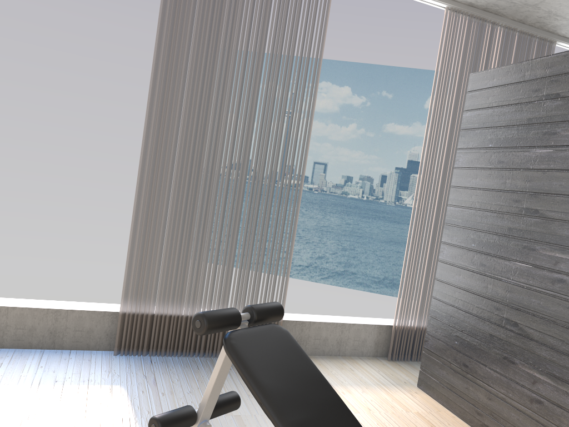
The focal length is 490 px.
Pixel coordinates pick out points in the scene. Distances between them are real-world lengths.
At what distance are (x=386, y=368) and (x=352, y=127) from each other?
97.1 ft

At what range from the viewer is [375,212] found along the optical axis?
32146 millimetres

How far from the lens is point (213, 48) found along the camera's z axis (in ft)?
10.3

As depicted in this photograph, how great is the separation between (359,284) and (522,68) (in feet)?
99.5

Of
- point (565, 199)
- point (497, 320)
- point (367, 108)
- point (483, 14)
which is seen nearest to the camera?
point (565, 199)

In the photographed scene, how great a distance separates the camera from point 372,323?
388 centimetres

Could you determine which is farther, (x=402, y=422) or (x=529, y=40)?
(x=529, y=40)

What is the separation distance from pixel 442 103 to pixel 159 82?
2.10m

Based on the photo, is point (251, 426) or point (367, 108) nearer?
point (251, 426)

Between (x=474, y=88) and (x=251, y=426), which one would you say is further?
(x=474, y=88)

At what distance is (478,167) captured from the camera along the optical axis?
308 centimetres

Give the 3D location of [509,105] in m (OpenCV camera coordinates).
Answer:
(1.33, -0.64, 2.91)

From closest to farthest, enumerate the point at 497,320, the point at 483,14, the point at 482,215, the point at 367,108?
the point at 497,320 → the point at 482,215 → the point at 483,14 → the point at 367,108

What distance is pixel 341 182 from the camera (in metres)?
32.5

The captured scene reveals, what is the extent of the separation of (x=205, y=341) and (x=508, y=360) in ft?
6.17

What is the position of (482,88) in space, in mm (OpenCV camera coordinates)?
(1258, -798, 3137)

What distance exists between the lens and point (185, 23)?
121 inches

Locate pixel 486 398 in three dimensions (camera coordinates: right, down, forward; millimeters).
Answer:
(1146, 1051, 2796)

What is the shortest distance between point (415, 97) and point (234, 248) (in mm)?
30438

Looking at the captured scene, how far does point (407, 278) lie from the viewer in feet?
12.5

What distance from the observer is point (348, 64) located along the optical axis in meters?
32.2

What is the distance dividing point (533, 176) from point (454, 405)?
57.2 inches

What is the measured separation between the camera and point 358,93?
3209 centimetres
